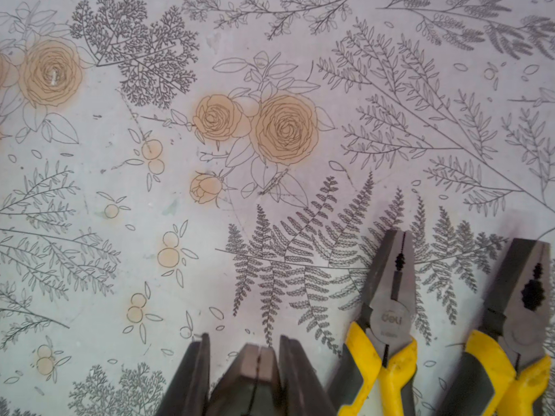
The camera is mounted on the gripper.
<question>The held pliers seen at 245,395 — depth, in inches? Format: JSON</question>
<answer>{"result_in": 2.7}</answer>
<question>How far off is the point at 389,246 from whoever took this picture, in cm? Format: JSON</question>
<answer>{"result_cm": 15.5}</answer>
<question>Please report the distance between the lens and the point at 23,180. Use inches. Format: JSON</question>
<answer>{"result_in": 5.8}</answer>
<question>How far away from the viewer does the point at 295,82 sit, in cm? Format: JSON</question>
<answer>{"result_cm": 16.5}</answer>
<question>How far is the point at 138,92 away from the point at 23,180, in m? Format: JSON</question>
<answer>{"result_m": 0.088}</answer>
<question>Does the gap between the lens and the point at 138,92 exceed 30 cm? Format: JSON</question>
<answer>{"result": false}</answer>
